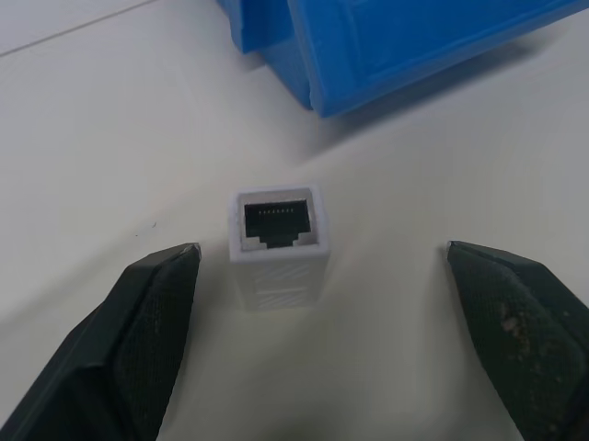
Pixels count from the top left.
What distance separates the spot at pixel (318, 298) from the white coupler at (278, 243), in centimetres?
=> Roughly 2.5 cm
Of the two, the spot at pixel (526, 336) and the spot at pixel (183, 327), which is closest to the camera?
=> The spot at pixel (526, 336)
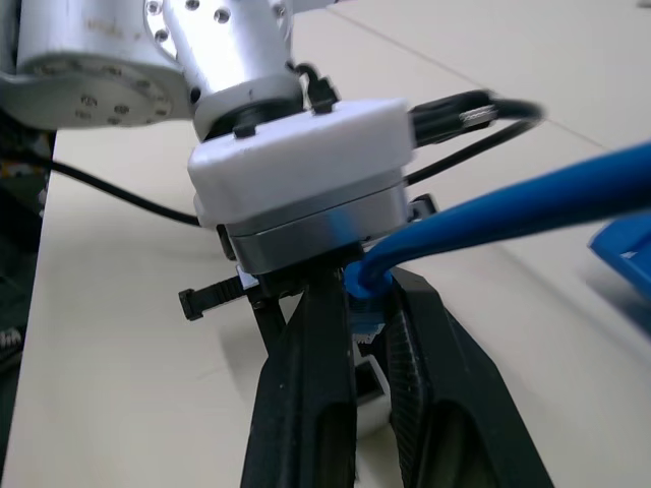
What distance separates the spot at pixel (358, 318) from the spot at pixel (400, 430), in centimetres?
=> Roughly 2.4 cm
Of the two, the spot at pixel (350, 161) and the spot at pixel (400, 430), which is closest to the camera?
=> The spot at pixel (400, 430)
